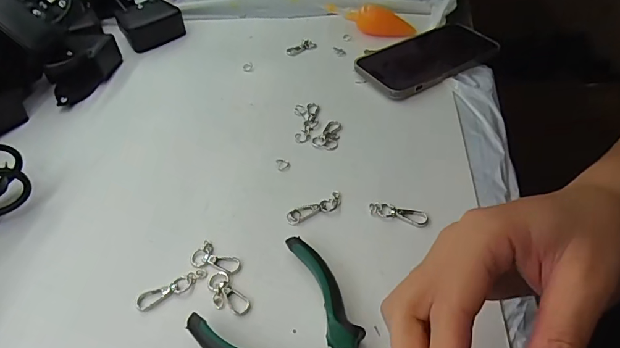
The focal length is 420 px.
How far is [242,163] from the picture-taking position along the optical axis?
393mm

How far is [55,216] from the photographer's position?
369 mm

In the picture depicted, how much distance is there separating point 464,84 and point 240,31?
305 millimetres

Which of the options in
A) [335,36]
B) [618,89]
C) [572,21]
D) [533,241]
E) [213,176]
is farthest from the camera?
[572,21]

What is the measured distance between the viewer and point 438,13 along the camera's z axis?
0.558 m

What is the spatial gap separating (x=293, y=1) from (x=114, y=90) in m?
0.265

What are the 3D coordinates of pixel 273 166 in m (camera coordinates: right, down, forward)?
(-0.033, -0.007, 0.387)

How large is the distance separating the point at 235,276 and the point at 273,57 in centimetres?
30.9

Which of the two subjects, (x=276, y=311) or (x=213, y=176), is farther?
(x=213, y=176)

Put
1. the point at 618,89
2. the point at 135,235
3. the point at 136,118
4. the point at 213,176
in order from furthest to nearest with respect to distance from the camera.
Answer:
the point at 618,89, the point at 136,118, the point at 213,176, the point at 135,235

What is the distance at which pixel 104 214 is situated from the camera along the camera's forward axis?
364 millimetres

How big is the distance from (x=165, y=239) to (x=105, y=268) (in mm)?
47

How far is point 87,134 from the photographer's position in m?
0.440

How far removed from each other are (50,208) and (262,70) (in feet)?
0.892

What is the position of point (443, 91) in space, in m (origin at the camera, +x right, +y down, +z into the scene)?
(0.140, -0.087, 0.443)

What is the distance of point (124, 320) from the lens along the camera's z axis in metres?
0.291

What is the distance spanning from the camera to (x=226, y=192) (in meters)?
0.368

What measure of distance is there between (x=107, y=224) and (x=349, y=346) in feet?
0.747

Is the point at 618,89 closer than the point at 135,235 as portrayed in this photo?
No

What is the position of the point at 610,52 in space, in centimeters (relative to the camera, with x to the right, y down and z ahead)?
(82.1, -33.2, 114.9)

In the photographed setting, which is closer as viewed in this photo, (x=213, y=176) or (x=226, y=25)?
(x=213, y=176)

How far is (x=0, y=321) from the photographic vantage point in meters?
0.296

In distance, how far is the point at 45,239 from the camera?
1.149 feet
